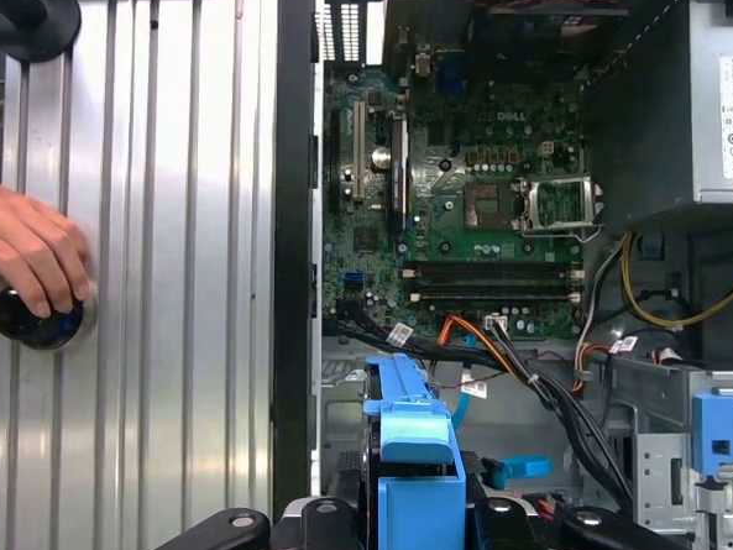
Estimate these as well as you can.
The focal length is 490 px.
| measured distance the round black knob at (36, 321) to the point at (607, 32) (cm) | 48.3 |
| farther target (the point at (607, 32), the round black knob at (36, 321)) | round black knob at (36, 321) |
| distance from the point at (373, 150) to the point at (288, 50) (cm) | 16.2 |
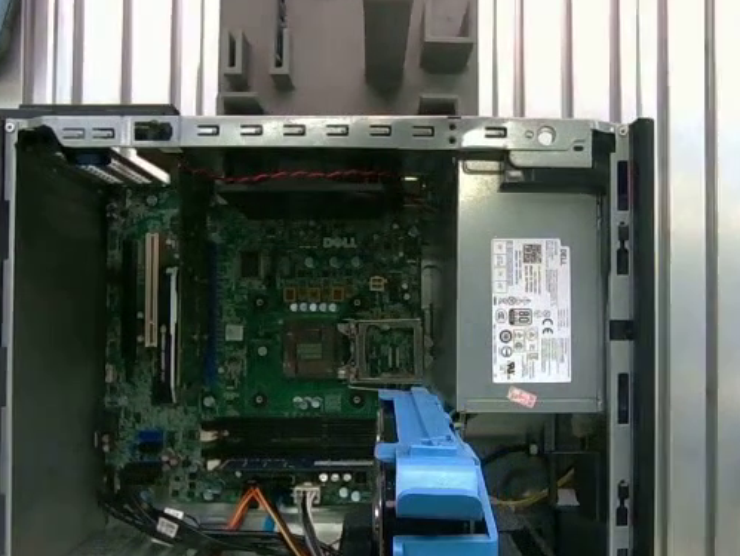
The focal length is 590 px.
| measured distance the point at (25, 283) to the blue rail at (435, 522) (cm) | 29.2 |
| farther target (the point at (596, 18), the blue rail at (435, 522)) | point at (596, 18) |
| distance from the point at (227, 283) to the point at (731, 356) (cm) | 41.1 |
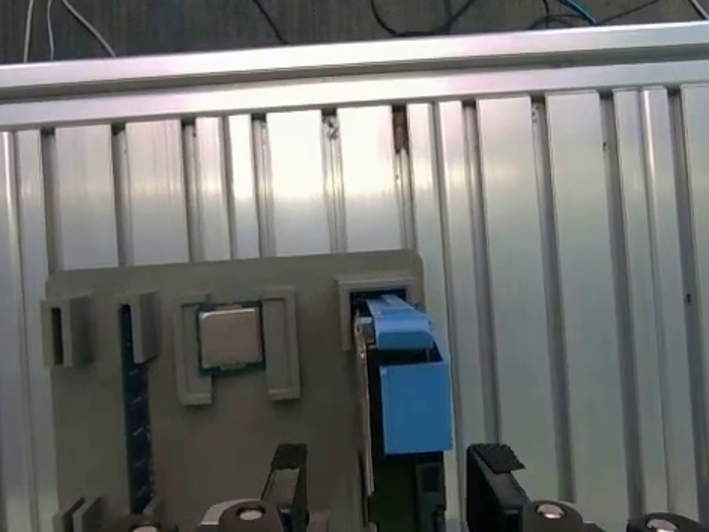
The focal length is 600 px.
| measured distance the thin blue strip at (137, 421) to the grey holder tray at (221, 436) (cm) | 4.5 |
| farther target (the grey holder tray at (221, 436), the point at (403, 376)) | grey holder tray at (221, 436) |
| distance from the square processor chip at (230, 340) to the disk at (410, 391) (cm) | 16.4 |
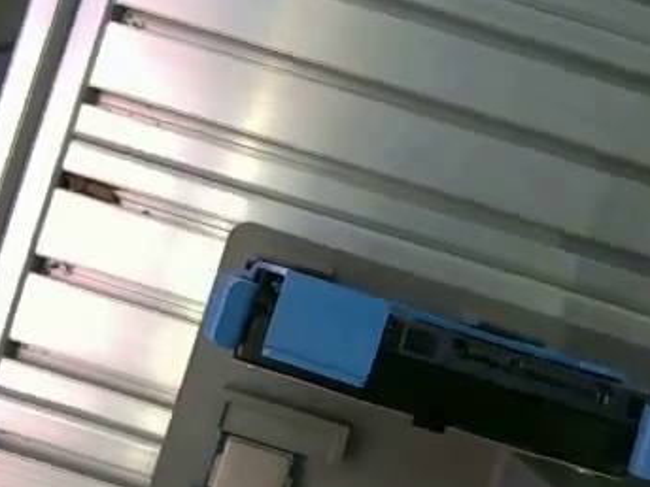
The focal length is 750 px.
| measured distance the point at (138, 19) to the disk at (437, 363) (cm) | 24.0 |
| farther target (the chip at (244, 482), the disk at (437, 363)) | chip |
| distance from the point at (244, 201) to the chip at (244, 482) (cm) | 12.3 |
